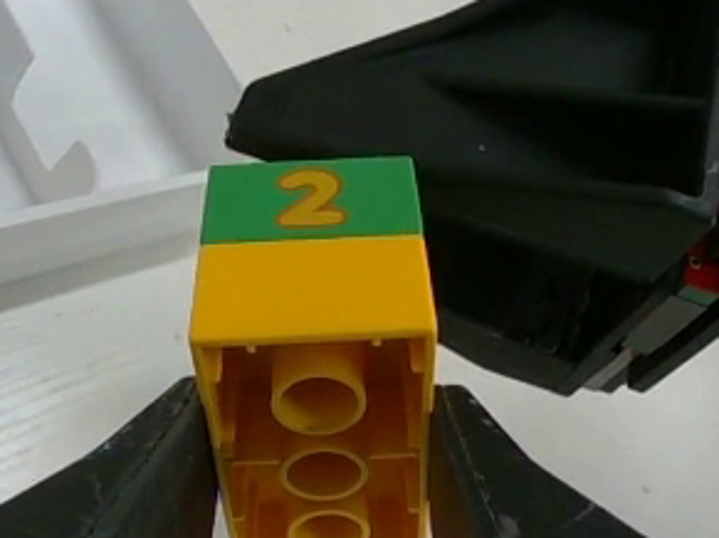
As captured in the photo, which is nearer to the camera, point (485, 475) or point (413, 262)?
point (485, 475)

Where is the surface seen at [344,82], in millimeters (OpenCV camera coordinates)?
(-3, -33, 171)

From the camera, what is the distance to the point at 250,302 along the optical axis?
12.4 cm

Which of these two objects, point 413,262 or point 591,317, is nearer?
point 413,262

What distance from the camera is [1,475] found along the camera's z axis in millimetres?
279

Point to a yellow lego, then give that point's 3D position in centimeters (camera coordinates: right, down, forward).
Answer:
(315,457), at (-0.7, 2.8, 14.5)

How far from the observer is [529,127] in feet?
0.56

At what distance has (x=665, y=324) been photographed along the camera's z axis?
0.603ft

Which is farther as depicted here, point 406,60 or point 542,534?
point 406,60

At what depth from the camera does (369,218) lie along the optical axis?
132mm

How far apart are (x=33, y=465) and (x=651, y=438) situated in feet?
1.11

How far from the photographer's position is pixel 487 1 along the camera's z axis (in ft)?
0.59

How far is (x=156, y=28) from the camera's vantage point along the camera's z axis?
0.39 metres

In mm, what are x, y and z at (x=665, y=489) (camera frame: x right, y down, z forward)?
(159, 115, 496)

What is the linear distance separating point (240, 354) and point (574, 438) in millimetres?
367

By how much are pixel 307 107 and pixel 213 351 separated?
0.191 feet

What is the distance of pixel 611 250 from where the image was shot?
16.5 centimetres

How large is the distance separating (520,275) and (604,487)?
0.29 meters
